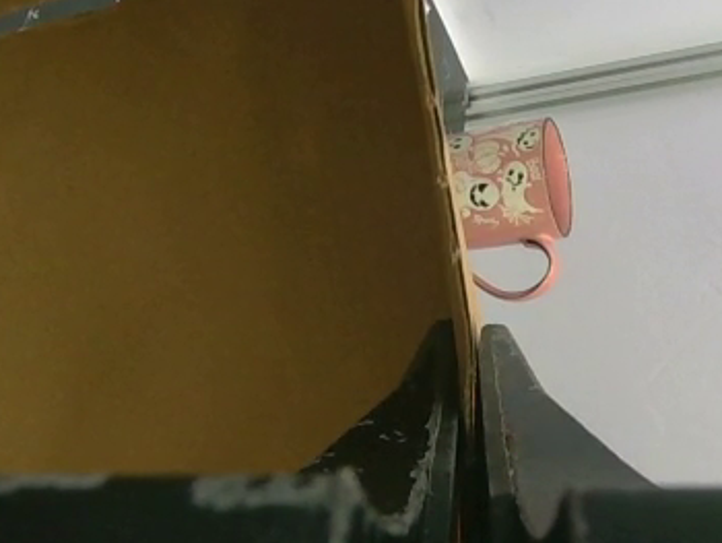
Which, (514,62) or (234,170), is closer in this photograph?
(234,170)

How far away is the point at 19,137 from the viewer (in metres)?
0.199

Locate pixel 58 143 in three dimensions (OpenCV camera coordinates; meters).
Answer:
(-0.069, -0.030, 0.196)

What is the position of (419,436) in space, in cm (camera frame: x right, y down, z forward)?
(0.7, 1.9, 9.2)

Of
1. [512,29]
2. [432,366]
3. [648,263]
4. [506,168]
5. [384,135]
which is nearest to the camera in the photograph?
[432,366]

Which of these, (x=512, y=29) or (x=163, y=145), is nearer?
(x=163, y=145)

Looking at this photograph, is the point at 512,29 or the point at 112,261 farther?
the point at 512,29

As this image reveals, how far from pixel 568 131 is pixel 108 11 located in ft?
2.214

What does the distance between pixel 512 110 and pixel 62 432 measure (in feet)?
2.357

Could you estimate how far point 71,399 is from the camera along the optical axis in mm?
198

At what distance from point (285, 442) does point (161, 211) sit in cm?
5.9

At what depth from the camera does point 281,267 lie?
18.5 centimetres

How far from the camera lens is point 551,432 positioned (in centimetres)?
9.0

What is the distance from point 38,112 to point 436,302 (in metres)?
0.103

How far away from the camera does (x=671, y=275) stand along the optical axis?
0.671m

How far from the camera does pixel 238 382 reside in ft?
0.617

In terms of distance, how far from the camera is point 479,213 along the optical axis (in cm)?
55.3

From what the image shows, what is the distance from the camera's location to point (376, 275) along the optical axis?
7.10 inches

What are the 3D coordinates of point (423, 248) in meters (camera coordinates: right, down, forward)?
(0.014, -0.005, 0.177)

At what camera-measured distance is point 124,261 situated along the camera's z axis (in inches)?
7.63

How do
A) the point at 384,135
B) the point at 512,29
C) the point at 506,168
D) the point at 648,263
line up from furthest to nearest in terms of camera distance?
the point at 512,29 > the point at 648,263 > the point at 506,168 > the point at 384,135

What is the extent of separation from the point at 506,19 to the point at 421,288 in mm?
669

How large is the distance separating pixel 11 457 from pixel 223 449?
0.052 meters
